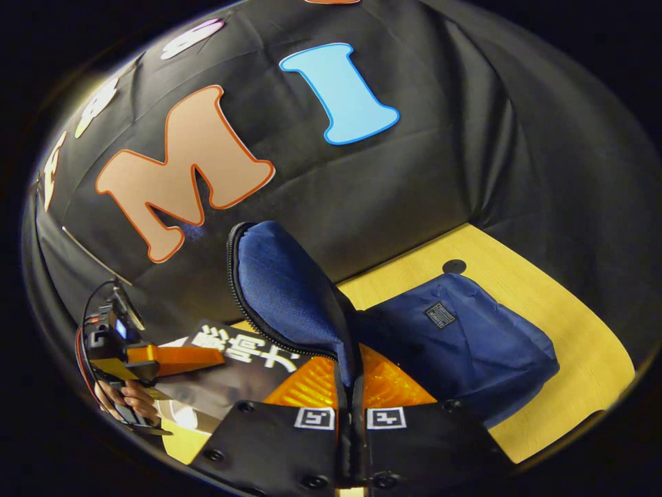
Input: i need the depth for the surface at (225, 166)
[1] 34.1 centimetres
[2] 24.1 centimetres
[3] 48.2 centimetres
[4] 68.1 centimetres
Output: 1
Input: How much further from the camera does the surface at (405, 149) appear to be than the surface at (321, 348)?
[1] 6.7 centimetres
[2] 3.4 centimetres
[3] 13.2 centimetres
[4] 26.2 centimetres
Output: 4
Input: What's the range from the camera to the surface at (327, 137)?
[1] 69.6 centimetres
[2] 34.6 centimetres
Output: 2
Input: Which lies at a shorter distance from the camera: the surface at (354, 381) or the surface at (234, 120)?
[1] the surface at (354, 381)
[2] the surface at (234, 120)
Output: 1
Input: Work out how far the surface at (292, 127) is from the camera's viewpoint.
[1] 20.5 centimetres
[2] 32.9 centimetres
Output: 2
